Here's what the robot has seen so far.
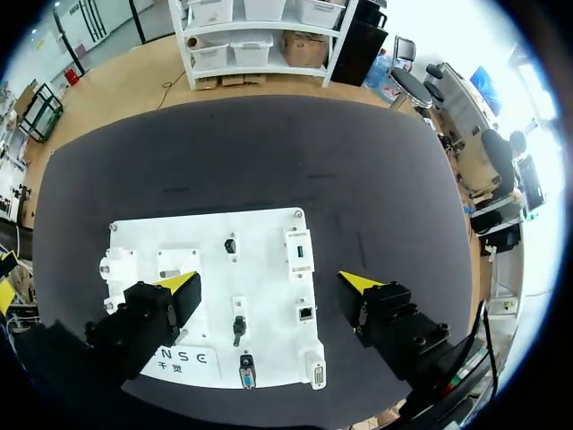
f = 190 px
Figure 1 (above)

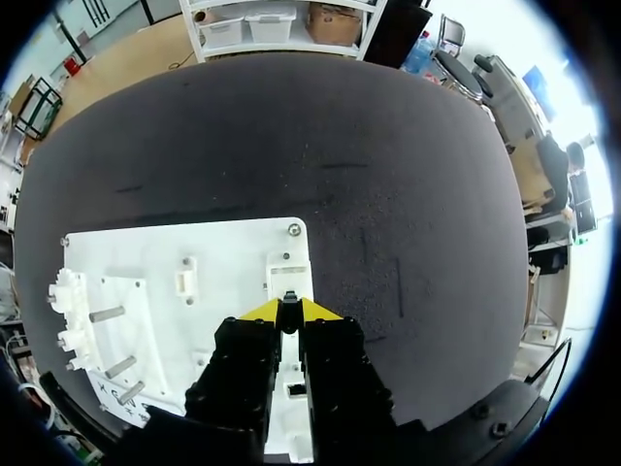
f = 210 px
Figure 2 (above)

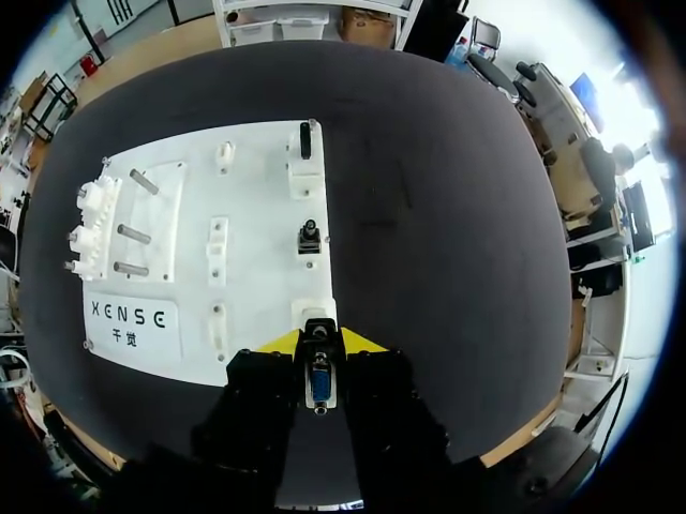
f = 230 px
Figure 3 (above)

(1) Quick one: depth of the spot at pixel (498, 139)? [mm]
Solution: It's roughly 262 mm from the lens.
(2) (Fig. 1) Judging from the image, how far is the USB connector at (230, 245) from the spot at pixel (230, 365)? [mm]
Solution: 166 mm
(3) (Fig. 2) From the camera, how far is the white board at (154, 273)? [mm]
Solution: Looks like 136 mm.
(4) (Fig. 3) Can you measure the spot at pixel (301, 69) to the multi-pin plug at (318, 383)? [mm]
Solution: That's roughly 345 mm.
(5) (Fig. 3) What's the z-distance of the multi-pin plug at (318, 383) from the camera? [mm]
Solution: 91 mm from the camera.
